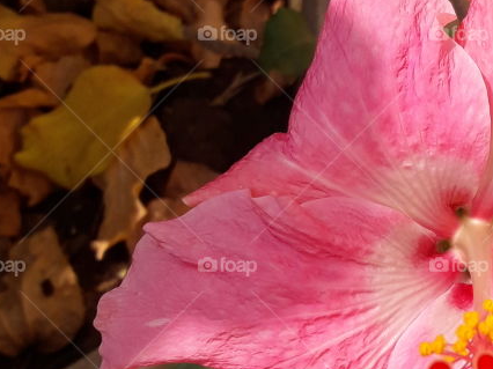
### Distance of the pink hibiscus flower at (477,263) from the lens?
32 centimeters.

